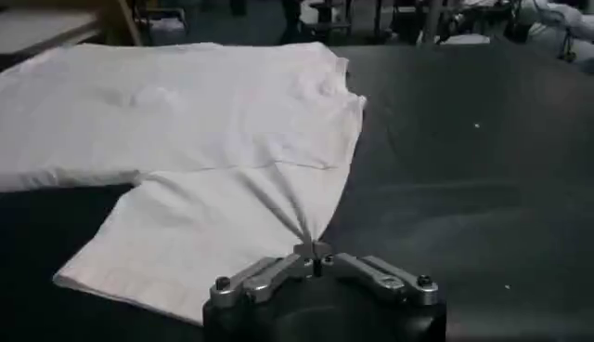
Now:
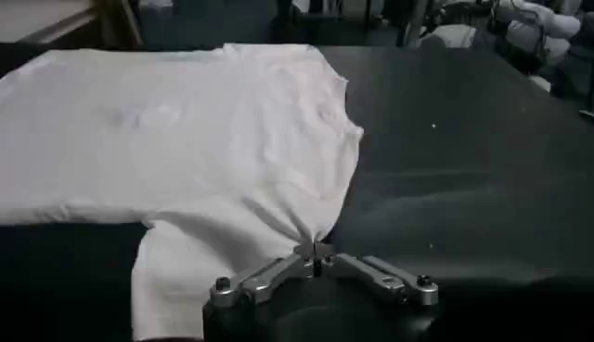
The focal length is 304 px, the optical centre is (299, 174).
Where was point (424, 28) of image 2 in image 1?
[438, 37]
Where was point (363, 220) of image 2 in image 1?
[384, 242]
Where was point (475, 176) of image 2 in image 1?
[525, 183]
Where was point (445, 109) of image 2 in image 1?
[475, 107]
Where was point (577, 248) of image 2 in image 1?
out of view
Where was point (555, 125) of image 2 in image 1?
out of view
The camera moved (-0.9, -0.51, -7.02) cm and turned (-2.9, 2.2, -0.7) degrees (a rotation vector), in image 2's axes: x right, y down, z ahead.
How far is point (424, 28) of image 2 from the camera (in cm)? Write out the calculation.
Match in image 1: (438, 37)
Lens distortion: small
Corrected for the turn = (438, 37) rotated by (2.9, -2.2, 0.7) degrees = (429, 22)
Disparity in y = 22 - 28 = -6 px, too small to triangulate
Estimated depth ≈ 183.3 cm
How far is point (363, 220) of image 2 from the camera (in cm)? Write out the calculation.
Match in image 1: (384, 242)
Lens distortion: small
Corrected for the turn = (384, 242) rotated by (2.9, -2.2, 0.7) degrees = (370, 226)
Disparity in x = 370 - 363 = 7 px, too small to triangulate
Estimated depth ≈ 31.0 cm
